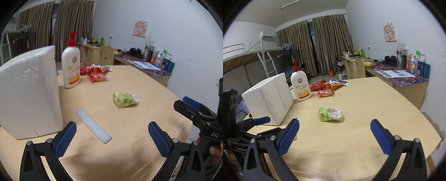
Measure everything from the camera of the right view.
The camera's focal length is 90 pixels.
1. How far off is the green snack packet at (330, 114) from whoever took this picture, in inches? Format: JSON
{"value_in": 9.5}
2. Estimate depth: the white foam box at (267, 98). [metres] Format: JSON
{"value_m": 0.215}
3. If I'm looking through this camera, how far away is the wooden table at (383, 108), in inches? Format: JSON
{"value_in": 10.7}
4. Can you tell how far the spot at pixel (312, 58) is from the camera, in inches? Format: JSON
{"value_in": 132.1}
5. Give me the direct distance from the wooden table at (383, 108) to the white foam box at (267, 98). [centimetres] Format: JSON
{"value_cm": 39.9}
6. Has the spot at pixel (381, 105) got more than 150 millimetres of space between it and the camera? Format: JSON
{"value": true}
